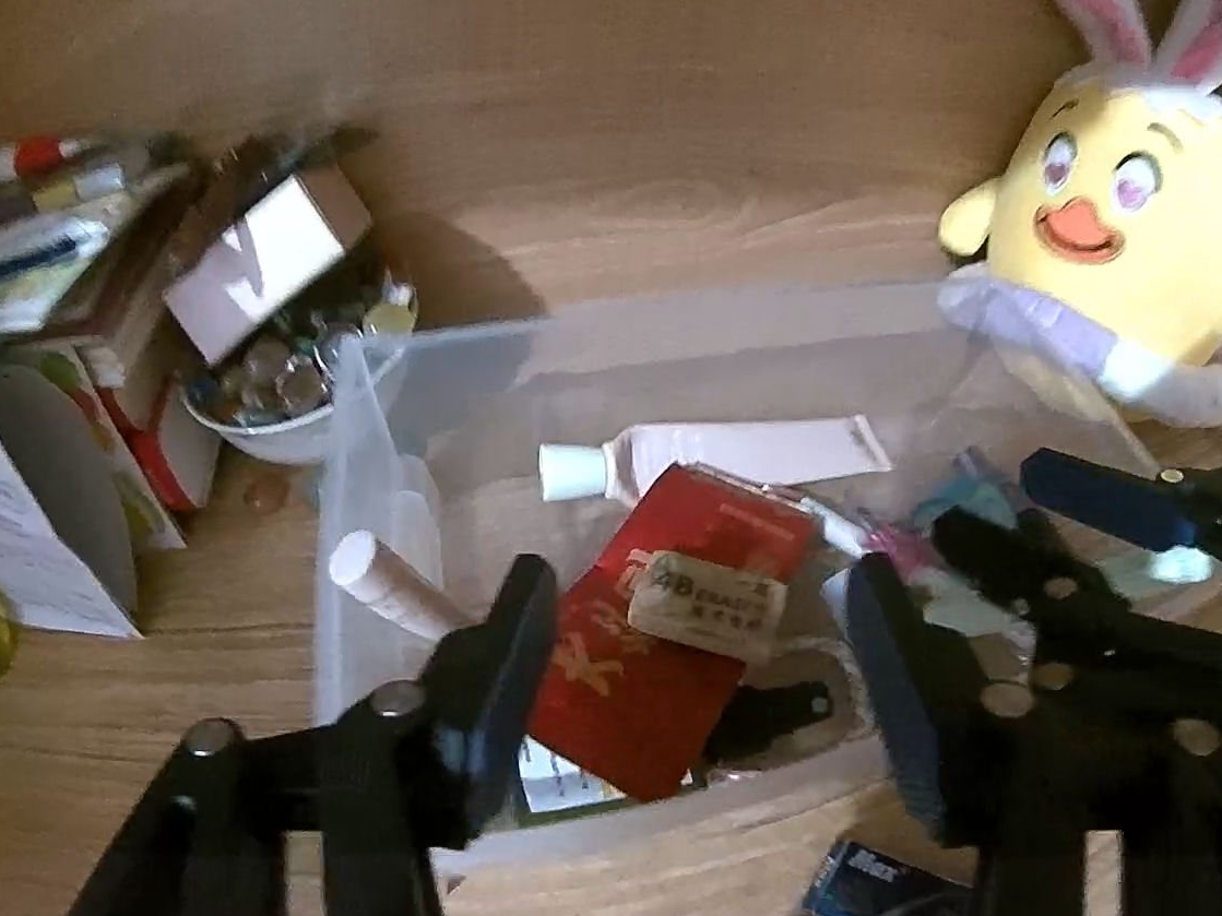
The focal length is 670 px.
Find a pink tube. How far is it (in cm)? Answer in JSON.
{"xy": [738, 454], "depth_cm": 26.6}
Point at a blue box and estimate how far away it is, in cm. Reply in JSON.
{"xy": [880, 896], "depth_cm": 15.4}
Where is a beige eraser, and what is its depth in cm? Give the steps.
Position in the image: (706, 602)
Edges: (627, 587), (779, 625)
Apparent size = sqrt((779 - 627)^2 + (625 - 587)^2) = 157 px
Real size ≈ 4.3 cm
Distance from the camera = focal length * real size / apparent size = 670 * 4.3 / 157 = 18.4 cm
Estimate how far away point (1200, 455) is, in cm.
31.0
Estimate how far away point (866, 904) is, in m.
0.152
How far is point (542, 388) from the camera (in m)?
0.236
